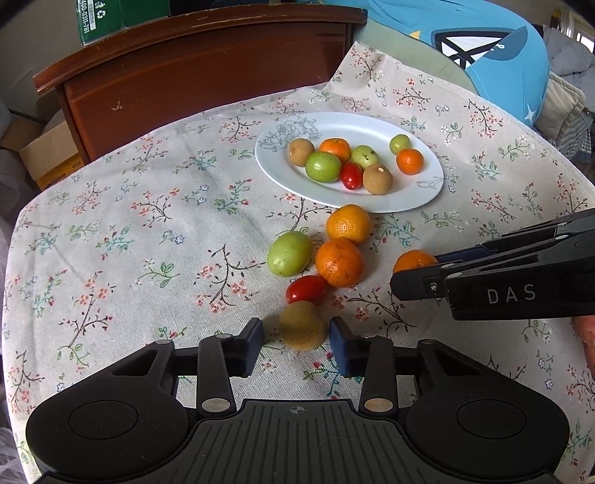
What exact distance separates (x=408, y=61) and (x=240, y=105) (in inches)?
10.28

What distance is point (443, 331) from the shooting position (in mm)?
165

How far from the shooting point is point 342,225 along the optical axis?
0.19 m

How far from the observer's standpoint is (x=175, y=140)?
11.87 inches

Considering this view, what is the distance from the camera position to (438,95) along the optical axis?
11.69 inches

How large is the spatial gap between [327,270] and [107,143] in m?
0.34

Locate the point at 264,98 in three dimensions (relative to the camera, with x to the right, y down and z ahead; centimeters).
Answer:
(-5.1, -24.3, 37.5)

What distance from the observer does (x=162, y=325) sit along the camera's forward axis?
0.17 metres

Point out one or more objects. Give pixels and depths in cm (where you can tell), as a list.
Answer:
- blue cushion (494, 48)
- green fruit (290, 253): 18.1 cm
- dark wooden cabinet (208, 70): 29.8 cm
- brown fruit (302, 325): 15.0 cm
- cardboard box (48, 156)
- white plate (405, 193): 23.9 cm

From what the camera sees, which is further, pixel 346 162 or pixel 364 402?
pixel 346 162

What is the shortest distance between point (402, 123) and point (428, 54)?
0.383ft

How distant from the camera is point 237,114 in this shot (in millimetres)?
341

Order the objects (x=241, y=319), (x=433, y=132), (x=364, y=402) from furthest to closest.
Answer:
1. (x=433, y=132)
2. (x=241, y=319)
3. (x=364, y=402)

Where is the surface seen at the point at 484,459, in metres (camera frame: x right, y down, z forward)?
(0.038, 0.041, 0.036)

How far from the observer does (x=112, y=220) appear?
0.23m

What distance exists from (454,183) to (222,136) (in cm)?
27.9

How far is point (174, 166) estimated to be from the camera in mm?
274
